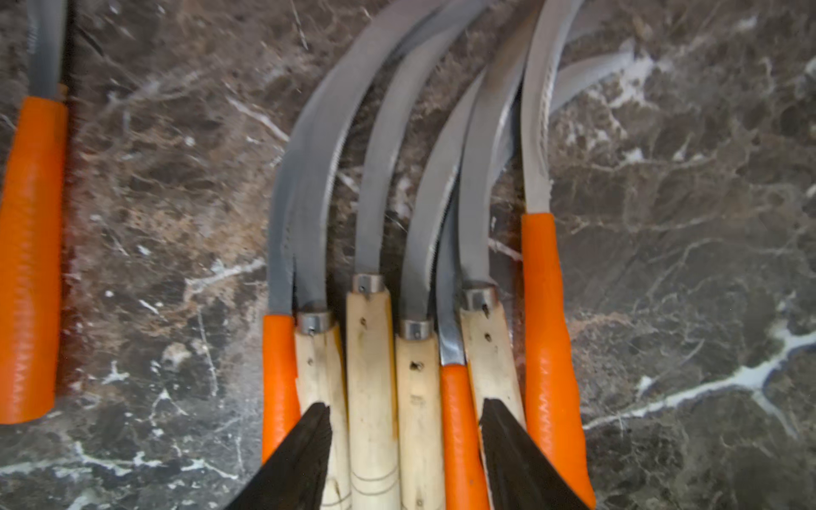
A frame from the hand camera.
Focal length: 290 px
Question: The small sickles seen at x=370, y=375: how far in front of the fingers, along the direction the hand points?
Answer: 28 mm

Question: What lateral correction lines the TCP up with the small sickles seen at x=370, y=375?
Answer: 17 mm left

